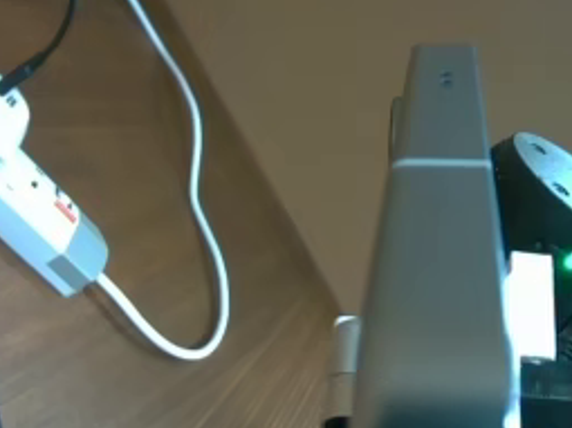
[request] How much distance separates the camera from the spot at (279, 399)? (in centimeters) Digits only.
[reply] 72.4
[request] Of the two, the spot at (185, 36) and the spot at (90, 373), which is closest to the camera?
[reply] spot at (90, 373)
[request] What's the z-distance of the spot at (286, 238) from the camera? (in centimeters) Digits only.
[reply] 95.9
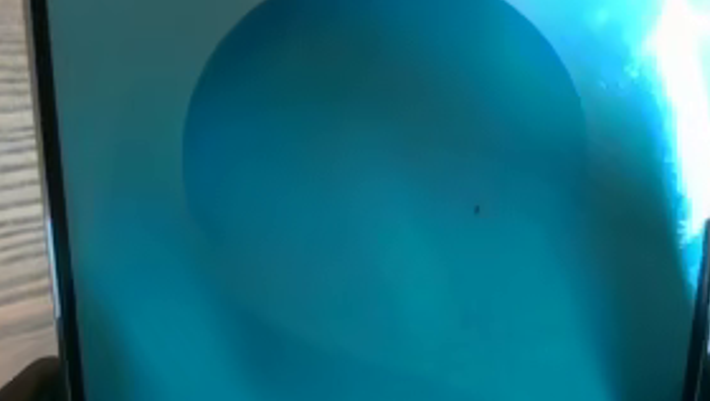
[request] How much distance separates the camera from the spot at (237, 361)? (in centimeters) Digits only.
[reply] 9.3
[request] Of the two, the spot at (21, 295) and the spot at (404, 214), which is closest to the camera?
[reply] spot at (404, 214)
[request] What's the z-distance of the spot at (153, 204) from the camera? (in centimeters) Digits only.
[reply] 8.6
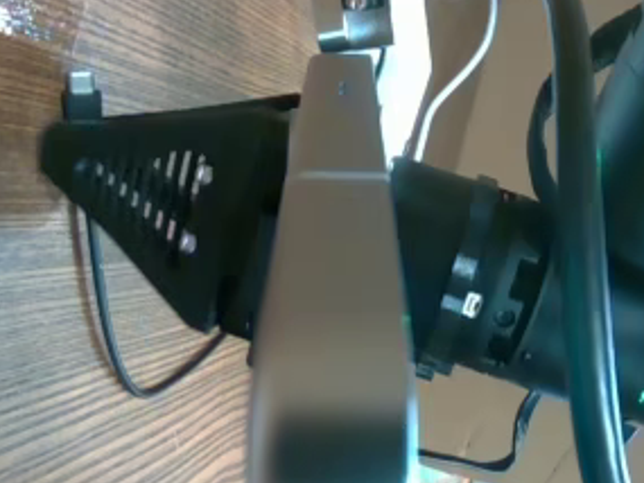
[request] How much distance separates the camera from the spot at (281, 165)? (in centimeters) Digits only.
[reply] 20.0
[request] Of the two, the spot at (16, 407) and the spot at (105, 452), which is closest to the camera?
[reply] spot at (16, 407)
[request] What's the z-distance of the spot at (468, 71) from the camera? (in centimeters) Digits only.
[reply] 82.9
